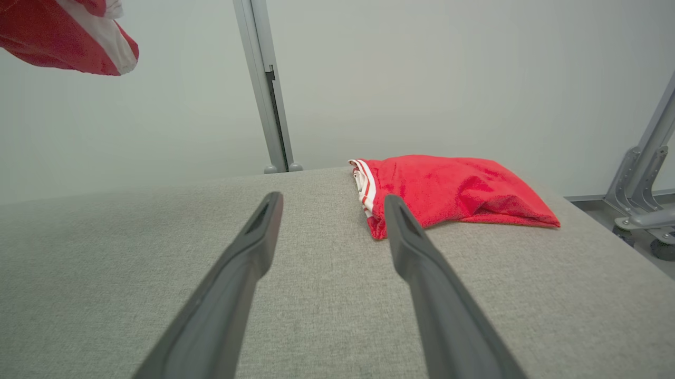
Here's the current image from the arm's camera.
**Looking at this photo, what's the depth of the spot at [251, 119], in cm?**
Looks like 66.1 centimetres.

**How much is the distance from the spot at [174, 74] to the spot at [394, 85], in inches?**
Straight line: 20.7 inches.

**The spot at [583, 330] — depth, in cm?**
Somewhere near 17.8 centimetres.

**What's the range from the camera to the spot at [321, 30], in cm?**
About 56.6 centimetres.

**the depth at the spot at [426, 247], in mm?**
I'd say 78 millimetres.

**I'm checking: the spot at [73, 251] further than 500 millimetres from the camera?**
no

